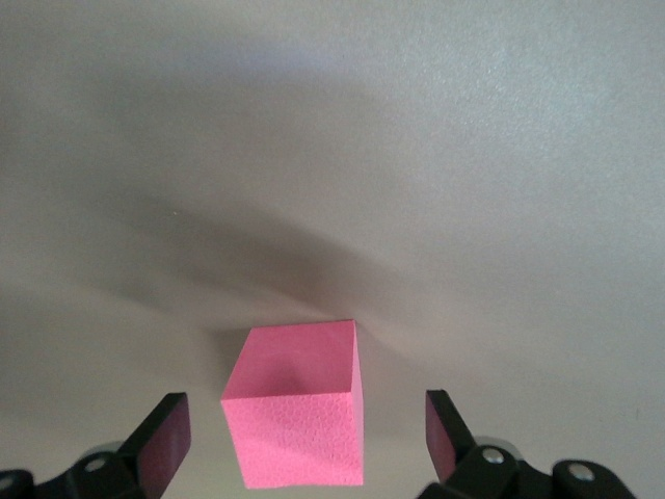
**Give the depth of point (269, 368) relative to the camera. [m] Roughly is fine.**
approx. 0.19 meters

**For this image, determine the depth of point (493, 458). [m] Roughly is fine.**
approx. 0.10 meters

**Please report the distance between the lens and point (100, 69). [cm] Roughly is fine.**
approx. 18 centimeters

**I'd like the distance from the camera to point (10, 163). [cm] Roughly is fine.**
approx. 20 centimeters

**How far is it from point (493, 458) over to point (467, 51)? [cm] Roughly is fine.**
approx. 16 centimeters

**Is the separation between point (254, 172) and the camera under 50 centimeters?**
yes

